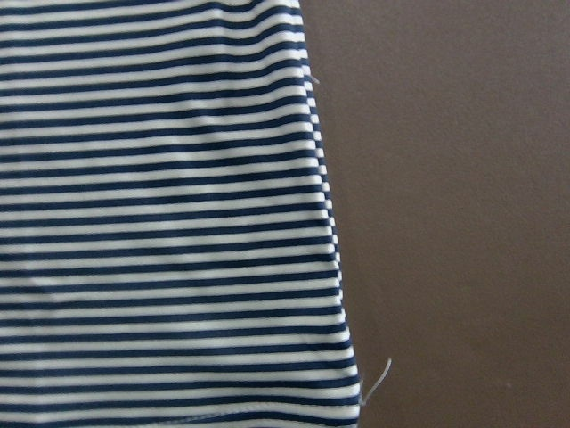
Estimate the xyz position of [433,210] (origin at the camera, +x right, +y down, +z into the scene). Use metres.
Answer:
(0.056, -0.001, 0.156)

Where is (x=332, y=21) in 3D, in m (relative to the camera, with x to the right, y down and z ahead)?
(0.018, -0.072, 0.156)

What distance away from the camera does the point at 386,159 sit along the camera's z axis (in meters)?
0.16

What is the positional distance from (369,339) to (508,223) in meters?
0.07

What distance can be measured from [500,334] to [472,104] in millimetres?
87

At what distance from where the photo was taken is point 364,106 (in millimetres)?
156

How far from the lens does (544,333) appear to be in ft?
0.50

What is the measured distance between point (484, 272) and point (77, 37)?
0.18 m

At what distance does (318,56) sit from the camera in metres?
0.16

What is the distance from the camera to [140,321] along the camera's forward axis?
0.16 meters

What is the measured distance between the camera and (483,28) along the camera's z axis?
6.12 inches

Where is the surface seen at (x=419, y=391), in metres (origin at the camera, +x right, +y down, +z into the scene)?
(0.050, 0.067, 0.153)

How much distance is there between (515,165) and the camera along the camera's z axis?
0.15m

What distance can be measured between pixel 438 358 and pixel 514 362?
0.03m

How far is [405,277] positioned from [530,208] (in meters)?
0.05

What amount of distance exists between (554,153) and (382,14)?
0.273 feet

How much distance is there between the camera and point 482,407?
0.15 m

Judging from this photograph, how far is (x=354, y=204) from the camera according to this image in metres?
0.16
